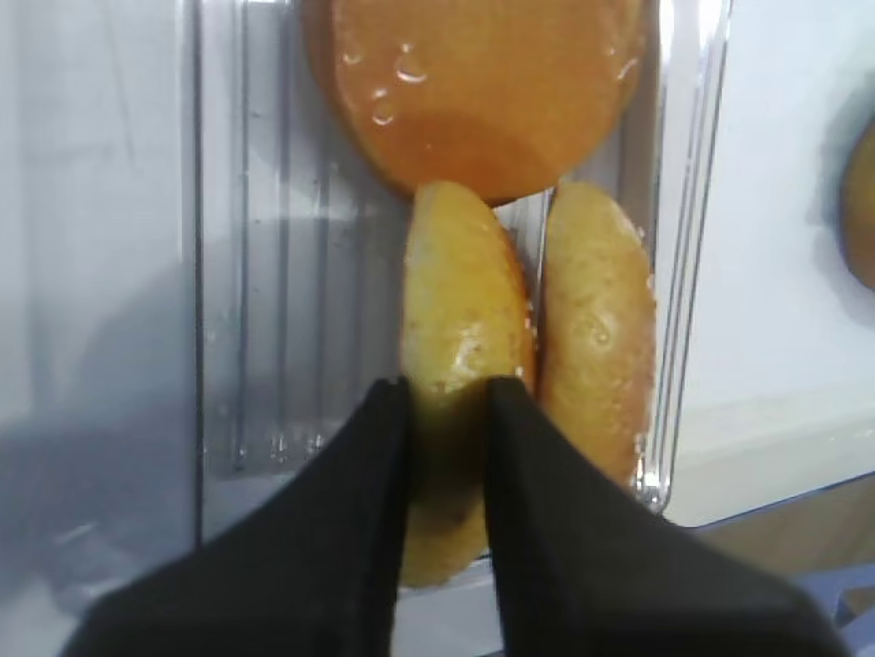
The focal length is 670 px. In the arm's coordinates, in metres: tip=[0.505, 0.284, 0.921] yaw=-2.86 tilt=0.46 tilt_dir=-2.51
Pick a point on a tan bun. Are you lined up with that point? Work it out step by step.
Tan bun: at (460, 301)
Where the gripper would land: (445, 451)
Error right in the image ≈ 0.006 m
Error up in the image ≈ 0.026 m
Image right, in the arm's axes = (cos(yaw), sin(yaw)) = (cos(-2.86), sin(-2.86)) = (-0.961, -0.278)
Image up, in the arm's axes = (-sin(yaw), cos(yaw)) = (0.278, -0.961)
Move = error right * image right + error up * image up = 0.006 * (-0.961, -0.278) + 0.026 * (0.278, -0.961) = (0.001, -0.027) m
Target = tip + move = (0.505, 0.284) + (0.001, -0.027) = (0.506, 0.257) m
Length of the move = sqrt(0.001^2 + (-0.027)^2) = 0.027 m
Lined up (within 0.02 m)? 0.027 >= 0.02, so no
